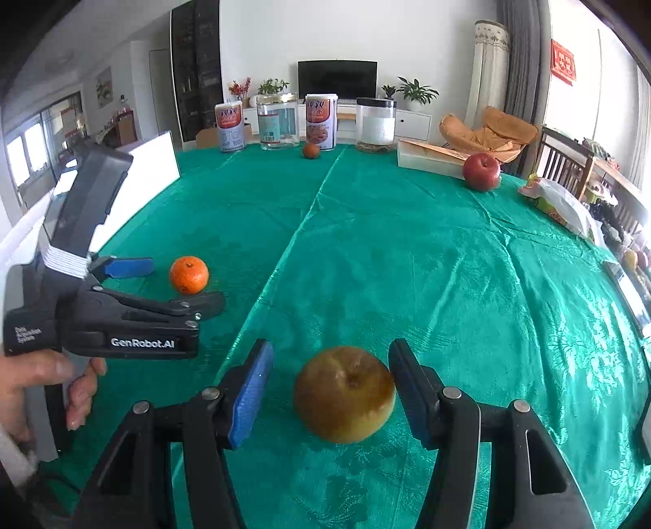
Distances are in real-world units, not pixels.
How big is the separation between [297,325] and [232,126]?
1.638 feet

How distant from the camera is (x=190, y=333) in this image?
0.11m

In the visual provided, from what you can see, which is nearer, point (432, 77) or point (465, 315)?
point (465, 315)

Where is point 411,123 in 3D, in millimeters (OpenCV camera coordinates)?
(878, -1663, 2182)

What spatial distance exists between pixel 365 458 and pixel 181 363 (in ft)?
0.43

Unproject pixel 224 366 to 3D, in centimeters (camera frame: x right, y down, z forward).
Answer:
(-6.8, 5.5, 14.4)

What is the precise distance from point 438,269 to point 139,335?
22.6cm

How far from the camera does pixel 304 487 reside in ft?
0.31

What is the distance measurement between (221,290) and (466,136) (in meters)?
2.14

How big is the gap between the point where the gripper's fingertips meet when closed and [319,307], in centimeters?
5.6

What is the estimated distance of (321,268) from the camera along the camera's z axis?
0.21m

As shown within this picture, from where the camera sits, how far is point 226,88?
2194 mm

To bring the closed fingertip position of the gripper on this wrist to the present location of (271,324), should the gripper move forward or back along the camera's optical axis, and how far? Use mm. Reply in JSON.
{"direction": "forward", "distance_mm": 41}

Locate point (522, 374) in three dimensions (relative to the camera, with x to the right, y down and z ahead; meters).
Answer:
(0.141, 0.069, 0.133)

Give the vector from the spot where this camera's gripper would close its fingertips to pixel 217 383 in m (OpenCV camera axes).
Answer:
(-0.071, 0.028, 0.006)

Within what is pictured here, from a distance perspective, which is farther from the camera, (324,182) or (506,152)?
(506,152)

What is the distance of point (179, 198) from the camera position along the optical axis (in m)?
0.33

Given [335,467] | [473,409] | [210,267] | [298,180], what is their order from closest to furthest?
1. [473,409]
2. [335,467]
3. [210,267]
4. [298,180]

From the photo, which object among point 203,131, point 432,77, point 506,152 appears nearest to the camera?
point 506,152

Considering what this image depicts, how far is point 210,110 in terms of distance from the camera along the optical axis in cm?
239.1

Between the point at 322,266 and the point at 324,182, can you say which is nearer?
the point at 322,266

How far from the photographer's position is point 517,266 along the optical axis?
0.708 ft

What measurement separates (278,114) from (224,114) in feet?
0.41

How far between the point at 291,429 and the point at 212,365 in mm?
67

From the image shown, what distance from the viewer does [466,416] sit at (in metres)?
0.06

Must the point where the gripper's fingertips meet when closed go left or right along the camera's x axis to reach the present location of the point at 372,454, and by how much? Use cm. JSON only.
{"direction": "right", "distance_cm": 2.2}

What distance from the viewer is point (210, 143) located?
7.794ft
